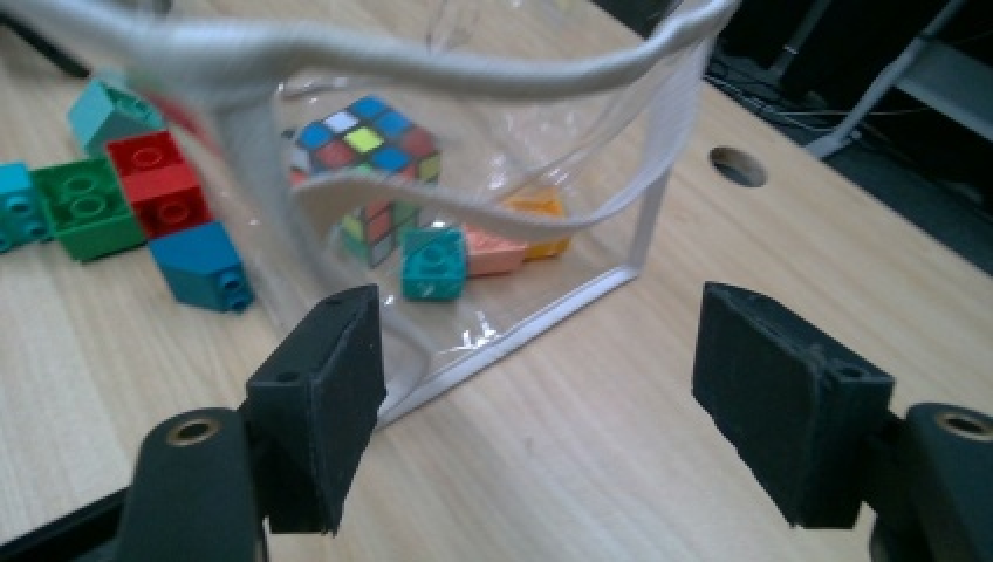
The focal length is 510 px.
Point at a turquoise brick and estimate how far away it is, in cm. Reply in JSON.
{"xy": [111, 115], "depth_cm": 27.1}
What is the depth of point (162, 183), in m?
0.247
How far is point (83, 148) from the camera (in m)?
0.290
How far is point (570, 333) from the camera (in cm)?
27.9
